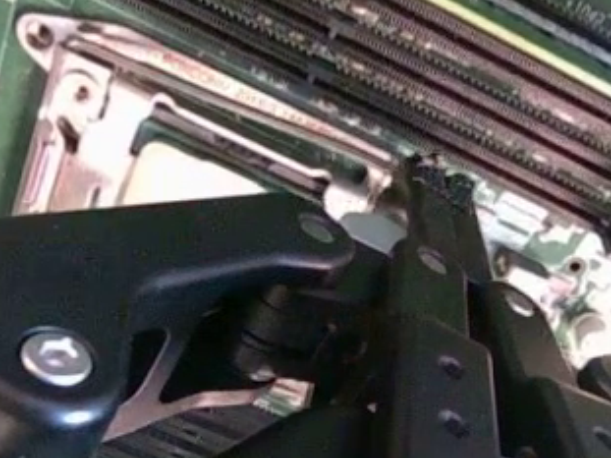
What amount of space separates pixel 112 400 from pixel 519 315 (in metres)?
0.07

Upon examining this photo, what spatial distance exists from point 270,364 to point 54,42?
0.09 m

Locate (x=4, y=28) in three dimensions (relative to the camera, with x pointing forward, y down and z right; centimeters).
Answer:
(16.6, -4.1, -6.1)

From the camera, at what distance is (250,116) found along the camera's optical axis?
0.16 metres

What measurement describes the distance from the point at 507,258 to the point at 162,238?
0.322ft

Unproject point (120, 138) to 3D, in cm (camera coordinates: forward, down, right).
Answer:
(16.6, -1.9, -3.8)

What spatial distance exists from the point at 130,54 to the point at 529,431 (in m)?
0.11

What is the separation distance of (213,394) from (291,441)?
0.109 ft

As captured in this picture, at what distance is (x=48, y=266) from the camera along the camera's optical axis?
0.09 m

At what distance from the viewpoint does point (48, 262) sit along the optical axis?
86mm

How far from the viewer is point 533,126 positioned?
15.5cm

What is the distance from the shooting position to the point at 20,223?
0.292 ft

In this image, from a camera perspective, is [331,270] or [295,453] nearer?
[295,453]

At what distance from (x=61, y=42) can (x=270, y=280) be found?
84 millimetres

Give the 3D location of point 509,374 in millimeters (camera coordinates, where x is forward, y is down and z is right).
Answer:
(105, 20, 28)

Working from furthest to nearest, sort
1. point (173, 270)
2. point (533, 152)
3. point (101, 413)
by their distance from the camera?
point (533, 152) > point (173, 270) > point (101, 413)

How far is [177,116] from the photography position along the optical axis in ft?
0.55

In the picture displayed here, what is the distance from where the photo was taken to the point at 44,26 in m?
0.17

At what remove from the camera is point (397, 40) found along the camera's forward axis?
15.5cm

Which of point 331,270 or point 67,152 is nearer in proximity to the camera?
point 331,270

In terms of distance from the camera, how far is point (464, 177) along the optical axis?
6.33 inches

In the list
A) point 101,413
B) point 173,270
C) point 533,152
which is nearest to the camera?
point 101,413

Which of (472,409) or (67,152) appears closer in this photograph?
(472,409)
